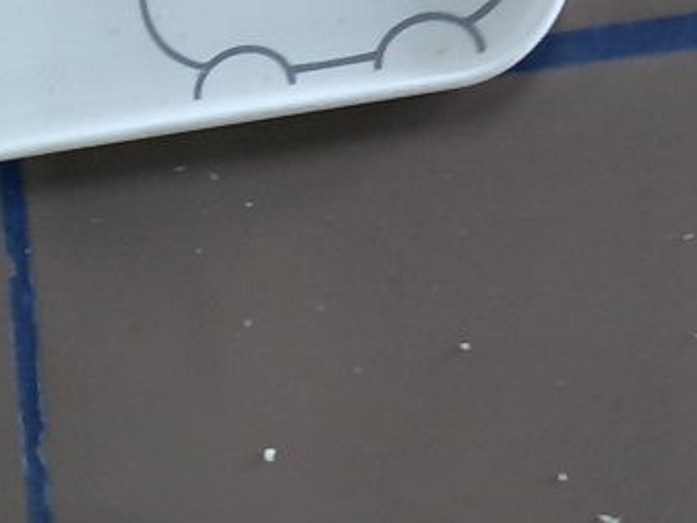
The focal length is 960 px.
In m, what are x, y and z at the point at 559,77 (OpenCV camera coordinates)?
(0.059, -0.052, 0.268)

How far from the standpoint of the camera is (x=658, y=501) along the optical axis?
0.26 meters

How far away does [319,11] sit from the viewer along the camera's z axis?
28.4 cm

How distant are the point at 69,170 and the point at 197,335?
67mm

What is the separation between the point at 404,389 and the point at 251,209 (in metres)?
0.07

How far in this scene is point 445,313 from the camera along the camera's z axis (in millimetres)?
278

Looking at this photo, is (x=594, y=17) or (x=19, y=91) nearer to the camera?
(x=594, y=17)

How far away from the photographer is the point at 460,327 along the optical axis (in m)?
0.28

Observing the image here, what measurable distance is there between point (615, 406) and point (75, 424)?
0.17 m

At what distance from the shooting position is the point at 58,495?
0.31m

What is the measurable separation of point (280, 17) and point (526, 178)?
0.09 m

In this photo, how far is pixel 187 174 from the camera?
29.9 centimetres

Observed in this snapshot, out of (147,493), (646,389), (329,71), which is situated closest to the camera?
(646,389)

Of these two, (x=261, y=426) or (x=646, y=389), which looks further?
(x=261, y=426)

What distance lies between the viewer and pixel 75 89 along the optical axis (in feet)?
1.00

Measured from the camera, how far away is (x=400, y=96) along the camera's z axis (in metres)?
0.27

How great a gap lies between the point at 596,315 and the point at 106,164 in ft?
0.52

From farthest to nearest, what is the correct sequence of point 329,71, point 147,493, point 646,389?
point 147,493, point 329,71, point 646,389

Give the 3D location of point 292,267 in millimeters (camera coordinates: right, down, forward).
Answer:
(-17, 2, 290)

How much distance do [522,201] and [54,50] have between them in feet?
0.50

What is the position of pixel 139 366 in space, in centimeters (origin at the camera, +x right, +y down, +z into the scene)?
(-6.6, 3.3, 30.4)

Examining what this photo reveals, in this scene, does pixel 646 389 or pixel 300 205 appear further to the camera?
pixel 300 205

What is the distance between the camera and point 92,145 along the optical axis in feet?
1.01
